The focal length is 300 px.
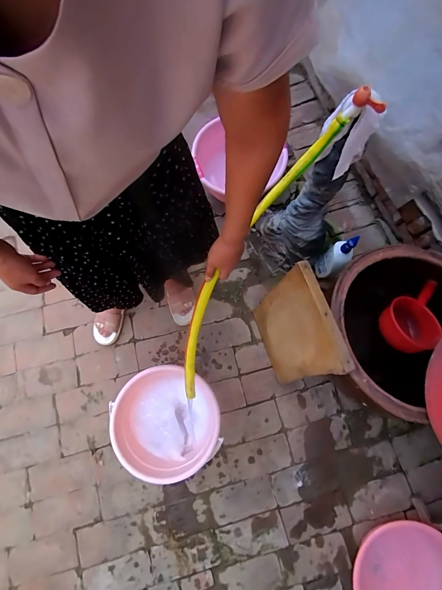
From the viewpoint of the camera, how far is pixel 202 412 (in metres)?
0.922

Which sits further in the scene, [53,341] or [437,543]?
[53,341]

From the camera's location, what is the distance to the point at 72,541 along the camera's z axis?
44.05 inches

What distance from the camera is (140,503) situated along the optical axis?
1131 mm

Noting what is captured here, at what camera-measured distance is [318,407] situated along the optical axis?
1208 millimetres

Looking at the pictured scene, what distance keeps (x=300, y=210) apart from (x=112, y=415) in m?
0.913

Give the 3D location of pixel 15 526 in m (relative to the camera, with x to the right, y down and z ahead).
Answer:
(-0.773, 0.871, 1.141)

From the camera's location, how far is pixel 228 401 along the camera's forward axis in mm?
1224

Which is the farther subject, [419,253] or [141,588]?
[141,588]

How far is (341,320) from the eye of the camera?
842 millimetres

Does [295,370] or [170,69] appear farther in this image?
[295,370]

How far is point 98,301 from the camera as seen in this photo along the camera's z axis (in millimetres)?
969

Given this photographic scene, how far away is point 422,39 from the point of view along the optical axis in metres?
1.103

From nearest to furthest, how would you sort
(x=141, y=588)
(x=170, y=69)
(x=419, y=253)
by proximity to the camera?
1. (x=170, y=69)
2. (x=419, y=253)
3. (x=141, y=588)

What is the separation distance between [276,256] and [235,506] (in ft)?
3.291

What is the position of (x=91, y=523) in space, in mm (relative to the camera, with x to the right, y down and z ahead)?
(-481, 847, 1125)

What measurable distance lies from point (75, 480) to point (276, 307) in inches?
39.68

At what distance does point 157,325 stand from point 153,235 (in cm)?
67.1

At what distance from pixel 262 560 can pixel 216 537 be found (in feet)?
0.587

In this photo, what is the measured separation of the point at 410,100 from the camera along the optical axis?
1.123 metres

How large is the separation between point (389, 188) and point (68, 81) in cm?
136.6

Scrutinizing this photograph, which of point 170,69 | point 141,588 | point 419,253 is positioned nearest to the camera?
point 170,69

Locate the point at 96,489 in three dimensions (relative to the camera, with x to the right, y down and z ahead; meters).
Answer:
(-0.473, 0.738, 1.154)
